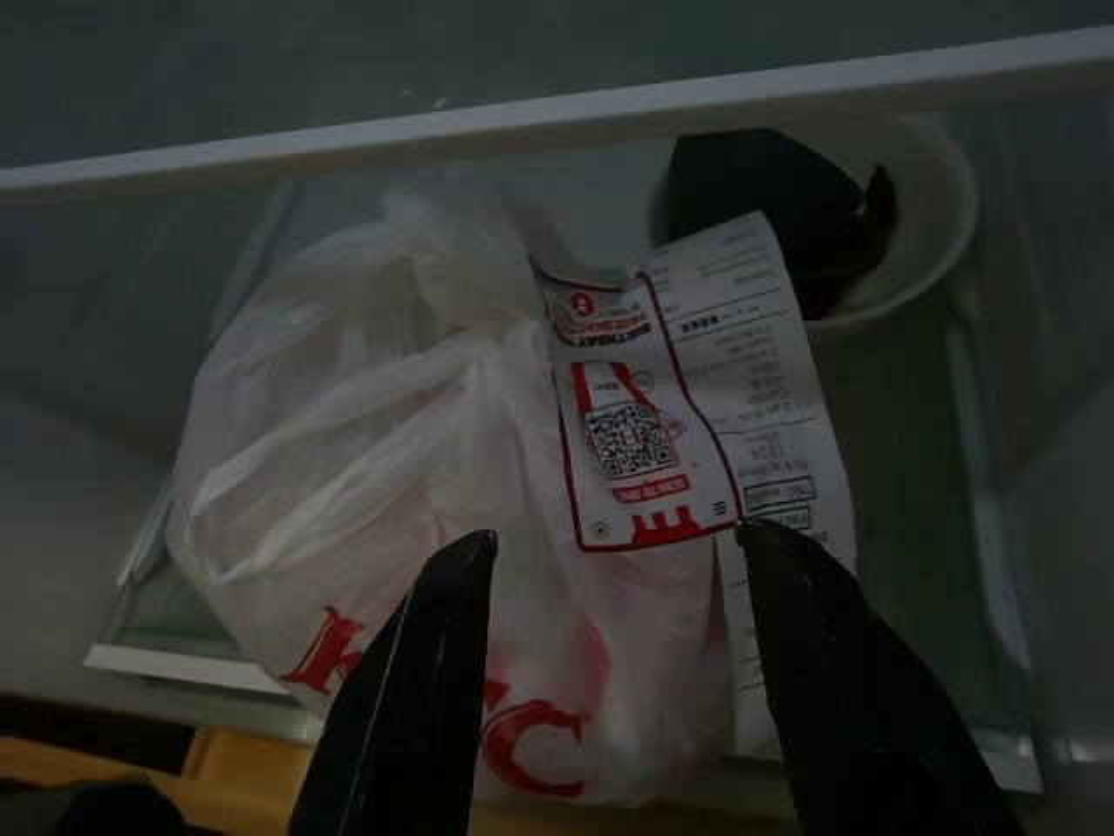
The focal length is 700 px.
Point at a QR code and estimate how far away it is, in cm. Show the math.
Pixel: (632, 444)
Edge pixels: (593, 448), (663, 428)
Apparent span = sqrt((663 - 593)^2 + (448 - 428)^2) = 73 px
Actual span: about 2.5 cm
Distance from the camera = focal length * actual span / apparent span = 700 * 2.5 / 73 = 24.0 cm
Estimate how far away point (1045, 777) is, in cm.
25.2
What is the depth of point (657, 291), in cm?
25.9
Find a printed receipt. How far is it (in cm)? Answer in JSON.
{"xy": [693, 413], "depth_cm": 24.3}
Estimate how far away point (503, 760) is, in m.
0.227
